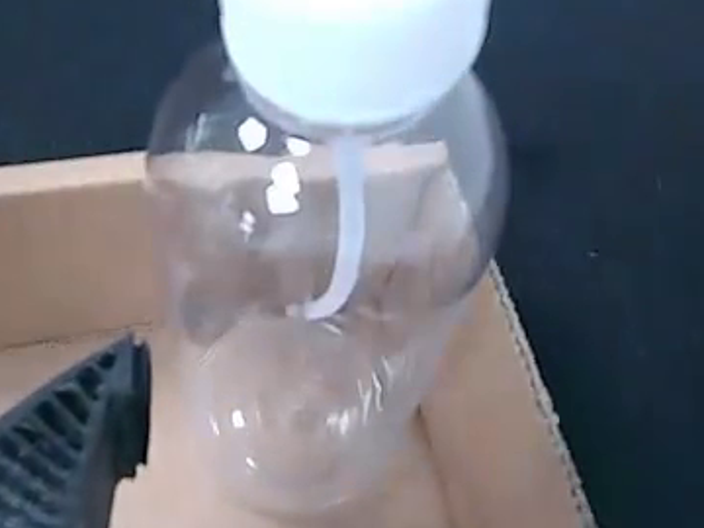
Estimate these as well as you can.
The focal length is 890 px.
Looking through the camera, the spot at pixel (605, 464) is about 0.17 m away.
The spot at pixel (609, 196) and the spot at pixel (79, 282) differ in depth, and the closer of them is the spot at pixel (79, 282).
The distance from the camera to the spot at pixel (677, 396) is 0.18 m.
Of the spot at pixel (12, 67) and the spot at pixel (8, 327), the one sitting further away is the spot at pixel (12, 67).
The camera sees the spot at pixel (137, 118) at a depth of 0.20 m.
A string stretched from the spot at pixel (79, 282) to the spot at pixel (137, 118) would measure 0.05 m.
